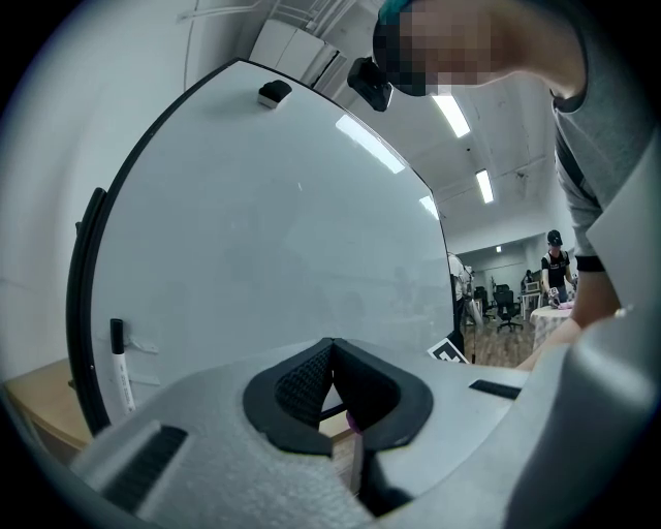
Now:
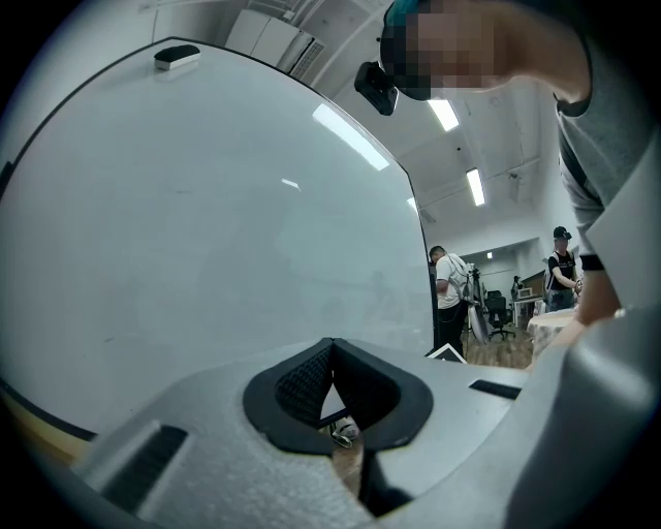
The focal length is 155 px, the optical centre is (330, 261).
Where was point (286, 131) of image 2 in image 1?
[372, 182]
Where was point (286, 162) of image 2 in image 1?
[379, 210]
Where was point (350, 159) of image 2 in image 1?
[402, 195]
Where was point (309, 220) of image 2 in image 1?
[395, 248]
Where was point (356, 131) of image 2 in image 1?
[399, 164]
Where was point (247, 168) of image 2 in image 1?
[367, 219]
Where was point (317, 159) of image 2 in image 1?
[390, 202]
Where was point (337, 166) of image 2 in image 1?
[398, 204]
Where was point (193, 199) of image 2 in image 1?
[352, 243]
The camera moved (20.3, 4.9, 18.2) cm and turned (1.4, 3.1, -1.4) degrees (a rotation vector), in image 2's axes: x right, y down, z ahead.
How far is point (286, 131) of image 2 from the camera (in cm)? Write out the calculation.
Match in image 1: (372, 182)
Lens distortion: too large to triangulate
Depth by eye ≈ 26.8 cm
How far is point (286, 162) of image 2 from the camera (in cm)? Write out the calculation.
Match in image 1: (379, 210)
Lens distortion: too large to triangulate
Depth by eye ≈ 25.4 cm
